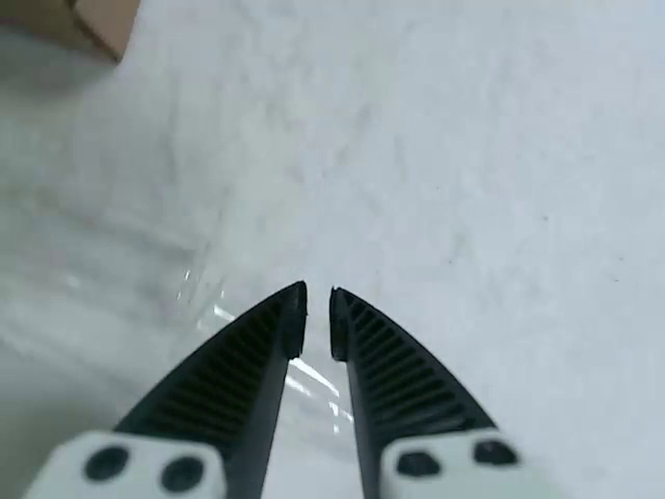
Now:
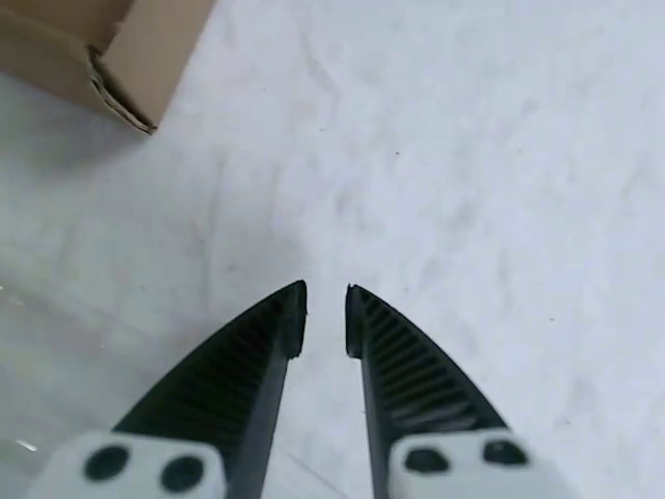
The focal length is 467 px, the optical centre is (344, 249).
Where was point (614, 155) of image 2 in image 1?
[494, 73]
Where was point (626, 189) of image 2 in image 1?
[504, 100]
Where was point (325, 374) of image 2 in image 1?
[273, 258]
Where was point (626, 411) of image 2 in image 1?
[505, 272]
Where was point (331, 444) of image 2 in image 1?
hidden
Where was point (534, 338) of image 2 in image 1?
[432, 222]
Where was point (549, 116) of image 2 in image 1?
[440, 44]
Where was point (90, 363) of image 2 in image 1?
[93, 260]
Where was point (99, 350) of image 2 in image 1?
[98, 250]
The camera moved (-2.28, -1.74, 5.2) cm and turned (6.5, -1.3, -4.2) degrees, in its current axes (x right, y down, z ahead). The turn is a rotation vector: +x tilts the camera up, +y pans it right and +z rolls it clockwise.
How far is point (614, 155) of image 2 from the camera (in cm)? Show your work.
Match in image 1: (494, 73)
Lens distortion: small
Without the rotation = (494, 73) rotated by (-6.5, 1.3, 4.2) degrees = (511, 141)
Parallax in x = 511 - 614 = -103 px
Pixels from centre = 511 - 344 = 167 px
Depth = (focal length * move right - pixels from centre * move ahead) / parallax = (467 * (-2.28) - 167 * 5.2) / (-103) = (-1064.76 - 868.4) / (-103) = -1933.16 / (-103) = 18.8 cm
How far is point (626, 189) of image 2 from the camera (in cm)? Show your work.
Match in image 1: (504, 100)
Lens distortion: small
Without the rotation = (504, 100) rotated by (-6.5, 1.3, 4.2) degrees = (520, 168)
Parallax in x = 520 - 626 = -106 px
Pixels from centre = 520 - 344 = 176 px
Depth = (focal length * move right - pixels from centre * move ahead) / parallax = (467 * (-2.28) - 176 * 5.2) / (-106) = (-1064.76 - 915.2) / (-106) = -1979.96 / (-106) = 18.7 cm
